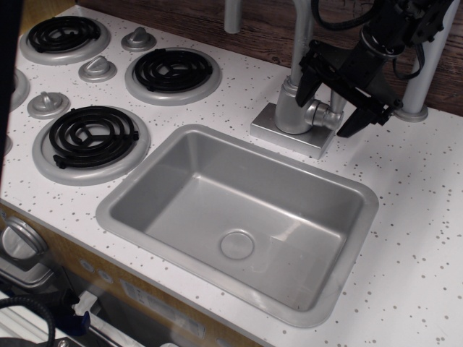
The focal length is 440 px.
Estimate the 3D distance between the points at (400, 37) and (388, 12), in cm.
2.2
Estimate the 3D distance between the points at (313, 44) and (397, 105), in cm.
9.5
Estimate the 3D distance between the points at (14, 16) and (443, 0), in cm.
29.3
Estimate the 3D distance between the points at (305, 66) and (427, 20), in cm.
12.4
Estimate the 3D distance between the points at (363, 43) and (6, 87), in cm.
30.2
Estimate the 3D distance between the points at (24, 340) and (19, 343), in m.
0.003
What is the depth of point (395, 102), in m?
0.401
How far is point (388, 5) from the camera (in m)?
0.342
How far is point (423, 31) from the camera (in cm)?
34.3
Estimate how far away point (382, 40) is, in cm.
35.8
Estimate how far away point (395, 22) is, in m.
0.342
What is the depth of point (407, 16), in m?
0.332
